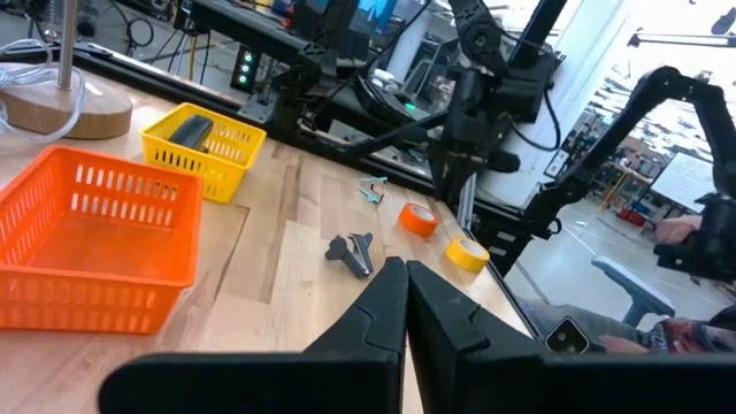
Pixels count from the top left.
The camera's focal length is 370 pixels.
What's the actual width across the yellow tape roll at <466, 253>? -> About 6.0 centimetres across.
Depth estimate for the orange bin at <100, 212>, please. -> Depth: 32.2 centimetres.
